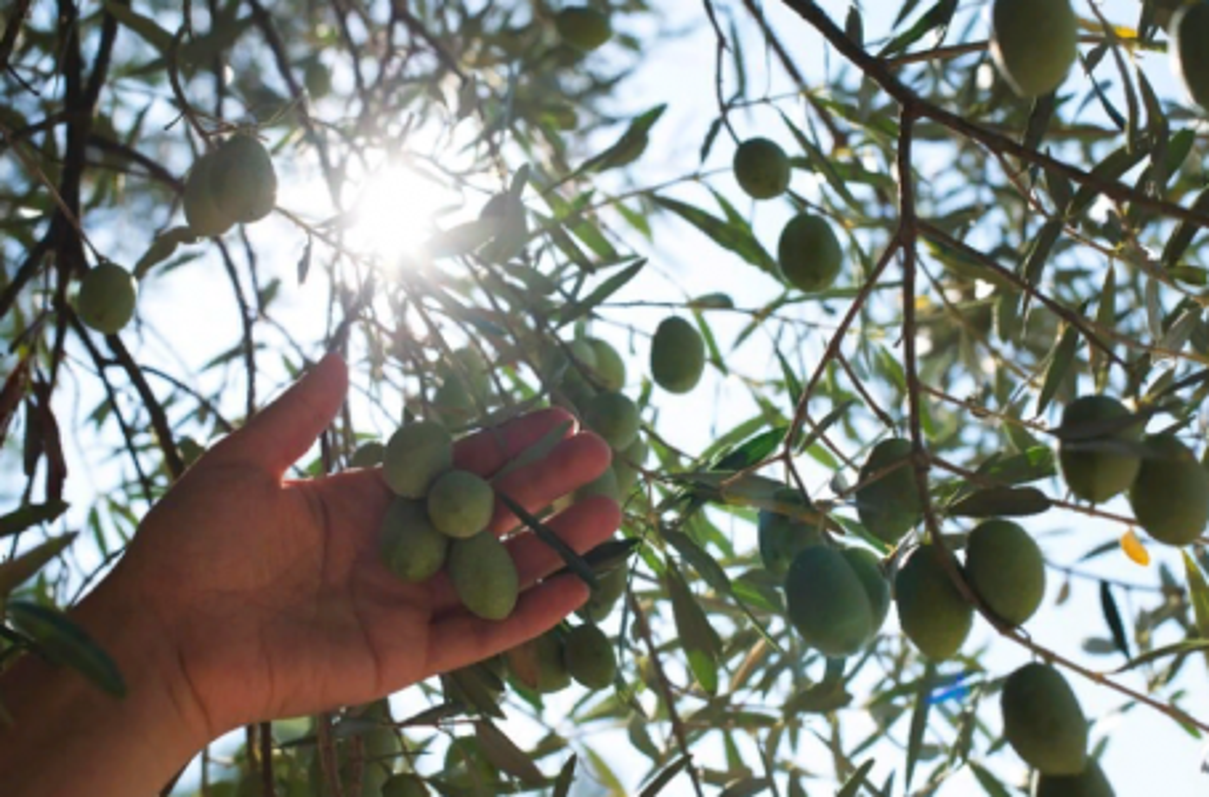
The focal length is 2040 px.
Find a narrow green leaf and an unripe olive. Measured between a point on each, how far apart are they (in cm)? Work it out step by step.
Narrow green leaf: pixel (694, 630), depth ≈ 57.5 cm
Unripe olive: pixel (1045, 721), depth ≈ 45.0 cm
Difference in the image plane ≈ 7.2 cm
Depth difference = 57.5 - 45.0 = 12.5 cm
Straight-line distance = √(difference in the image plane² + depth difference²) = √(7.2² + 12.5²) = 14.4 cm
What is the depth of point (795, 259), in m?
0.572
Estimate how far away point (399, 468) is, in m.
0.520
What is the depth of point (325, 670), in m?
0.541
